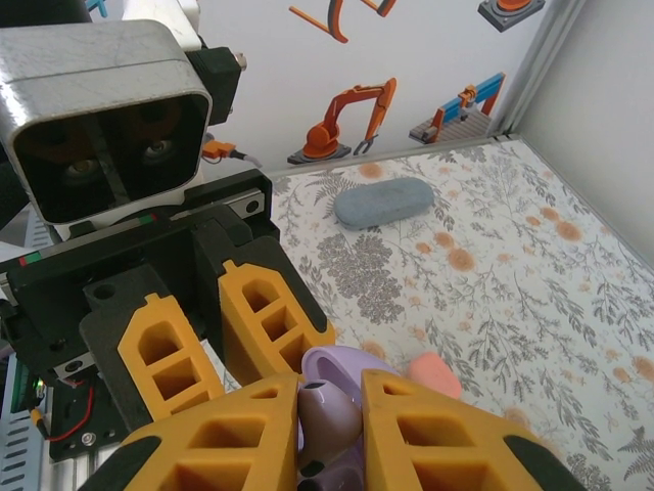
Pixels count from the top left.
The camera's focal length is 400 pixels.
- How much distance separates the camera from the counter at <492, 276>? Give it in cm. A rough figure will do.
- 57 centimetres
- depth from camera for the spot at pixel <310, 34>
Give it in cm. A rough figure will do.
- 58 centimetres
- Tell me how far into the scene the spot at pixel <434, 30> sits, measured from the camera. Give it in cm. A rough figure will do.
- 63 centimetres
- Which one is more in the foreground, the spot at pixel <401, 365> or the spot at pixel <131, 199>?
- the spot at pixel <131, 199>
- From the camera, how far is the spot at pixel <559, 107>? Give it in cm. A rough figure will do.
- 76 centimetres
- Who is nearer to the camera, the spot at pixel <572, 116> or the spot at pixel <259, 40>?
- the spot at pixel <259, 40>
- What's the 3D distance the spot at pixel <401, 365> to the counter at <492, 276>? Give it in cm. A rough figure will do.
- 20 centimetres
